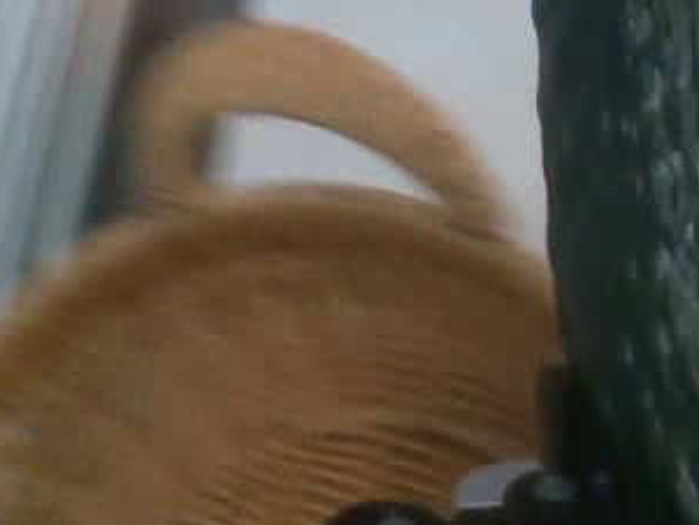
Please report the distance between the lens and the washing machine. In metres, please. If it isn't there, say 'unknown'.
unknown

What's the depth to the cucumber? In metres, please. If it isn't there, say 'unknown'.
The cucumber appears at a camera distance of 0.144 metres.

dist pixel [628, 82] to pixel [637, 138]? In metres, please.
The Euclidean distance from pixel [628, 82] to pixel [637, 138] measures 0.006 metres.

